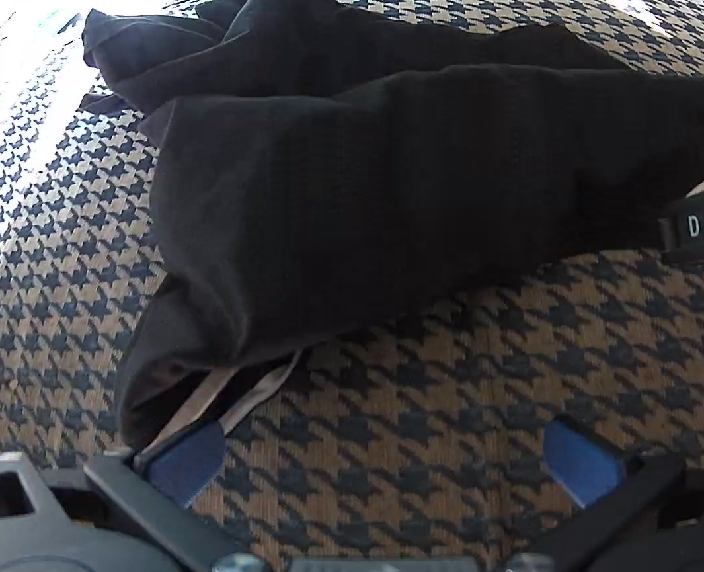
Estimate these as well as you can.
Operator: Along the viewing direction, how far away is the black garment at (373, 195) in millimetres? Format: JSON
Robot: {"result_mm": 179}
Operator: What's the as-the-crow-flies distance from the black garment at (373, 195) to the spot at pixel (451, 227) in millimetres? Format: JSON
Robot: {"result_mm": 32}
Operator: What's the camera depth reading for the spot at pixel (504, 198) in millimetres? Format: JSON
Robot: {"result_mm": 189}
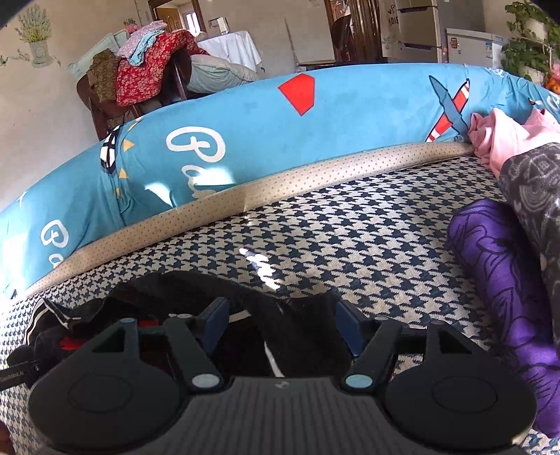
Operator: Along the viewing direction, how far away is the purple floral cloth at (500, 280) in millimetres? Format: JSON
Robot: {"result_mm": 158}
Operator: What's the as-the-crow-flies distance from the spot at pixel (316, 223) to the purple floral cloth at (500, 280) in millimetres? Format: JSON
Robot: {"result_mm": 223}
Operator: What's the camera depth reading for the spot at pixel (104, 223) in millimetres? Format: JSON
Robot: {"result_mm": 353}
